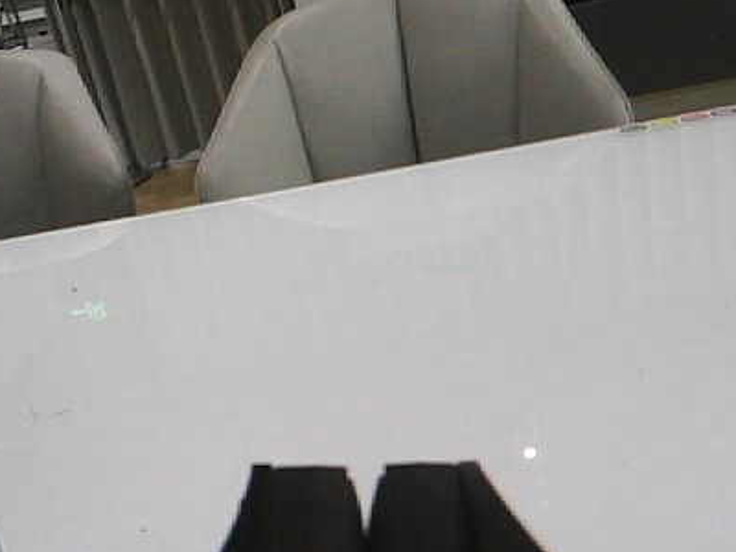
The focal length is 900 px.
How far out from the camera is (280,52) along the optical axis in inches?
42.65

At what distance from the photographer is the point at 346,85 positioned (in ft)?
3.57

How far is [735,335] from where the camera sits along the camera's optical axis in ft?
1.66

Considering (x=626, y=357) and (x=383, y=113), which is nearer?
(x=626, y=357)

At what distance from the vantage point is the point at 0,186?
1238 mm

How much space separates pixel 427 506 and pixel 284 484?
17mm

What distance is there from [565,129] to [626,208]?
0.29 meters

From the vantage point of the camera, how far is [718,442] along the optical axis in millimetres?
423

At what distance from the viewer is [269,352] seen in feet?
1.95

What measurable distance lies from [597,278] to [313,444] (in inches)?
9.23

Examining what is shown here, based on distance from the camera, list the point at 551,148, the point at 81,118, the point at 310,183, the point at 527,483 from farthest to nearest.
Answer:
the point at 81,118 > the point at 310,183 > the point at 551,148 > the point at 527,483

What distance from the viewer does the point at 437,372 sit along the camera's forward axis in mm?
529

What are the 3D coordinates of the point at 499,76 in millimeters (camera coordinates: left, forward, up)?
(-150, 1039, 227)

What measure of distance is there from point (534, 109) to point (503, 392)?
58.2 centimetres

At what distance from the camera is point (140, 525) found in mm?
447

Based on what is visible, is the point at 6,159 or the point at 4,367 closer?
the point at 4,367

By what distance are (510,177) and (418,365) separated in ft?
1.10

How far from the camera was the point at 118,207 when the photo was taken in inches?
44.77

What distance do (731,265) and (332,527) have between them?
21.35 inches

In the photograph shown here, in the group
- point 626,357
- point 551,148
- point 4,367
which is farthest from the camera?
point 551,148

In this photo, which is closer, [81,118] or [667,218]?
[667,218]

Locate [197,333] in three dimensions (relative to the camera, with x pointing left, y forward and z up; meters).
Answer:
(0.122, 0.643, -0.041)

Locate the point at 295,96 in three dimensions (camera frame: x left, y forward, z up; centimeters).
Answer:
(8.7, 108.2, 21.4)
